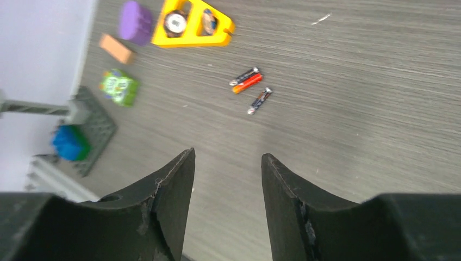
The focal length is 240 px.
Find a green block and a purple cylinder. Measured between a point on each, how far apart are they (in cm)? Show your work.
Green block: at (119, 87), depth: about 39.7 cm
Purple cylinder: at (136, 22), depth: about 36.9 cm
Gap in the image plane: about 10.5 cm
Depth gap = 39.7 - 36.9 = 2.8 cm
Total distance = sqrt(gap in the image plane^2 + depth gap^2) = sqrt(10.5^2 + 2.8^2) = 10.9 cm
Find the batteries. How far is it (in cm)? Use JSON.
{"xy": [248, 82], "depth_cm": 31.5}
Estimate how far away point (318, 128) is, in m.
0.286
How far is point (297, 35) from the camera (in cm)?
30.0
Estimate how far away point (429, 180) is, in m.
0.241
